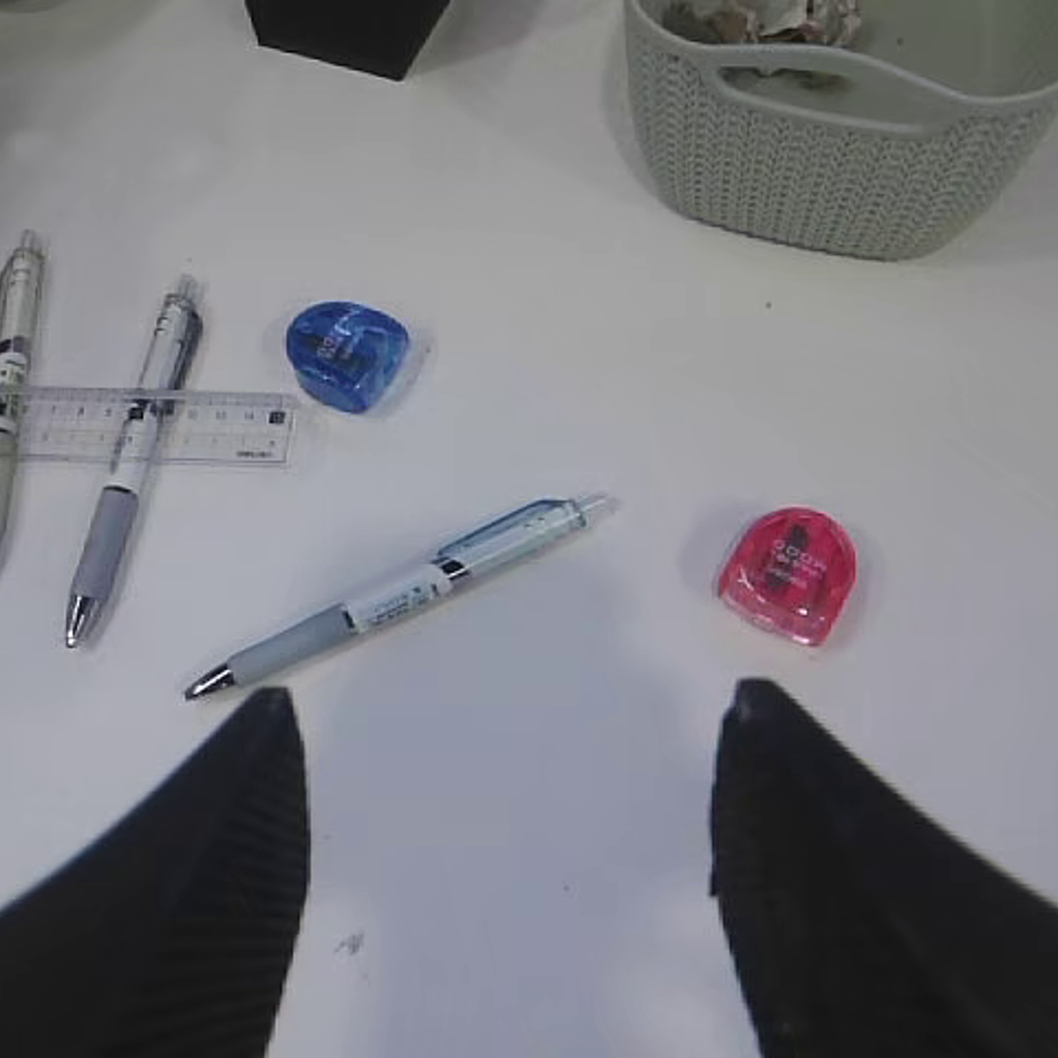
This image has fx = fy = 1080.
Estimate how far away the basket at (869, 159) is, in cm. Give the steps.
Real span ~ 13.3 cm
Edges: (638, 130), (1045, 130)
Apparent span = 1045 - 638 = 407 px
Distance = focal length * real span / apparent span = 1080 * 13.3 / 407 = 35.3 cm
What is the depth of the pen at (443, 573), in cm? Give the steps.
Real span ~ 14.9 cm
Edges: (190, 700), (602, 494)
Apparent span = sqrt((602 - 190)**2 + (700 - 494)**2) = 461 px
Distance = focal length * real span / apparent span = 1080 * 14.9 / 461 = 34.9 cm
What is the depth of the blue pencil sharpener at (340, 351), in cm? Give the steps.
Real span ~ 4.1 cm
Edges: (290, 326), (392, 377)
Apparent span = sqrt((392 - 290)**2 + (377 - 326)**2) = 114 px
Distance = focal length * real span / apparent span = 1080 * 4.1 / 114 = 38.8 cm
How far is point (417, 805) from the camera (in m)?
0.324
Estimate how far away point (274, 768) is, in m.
0.103
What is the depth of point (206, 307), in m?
0.417
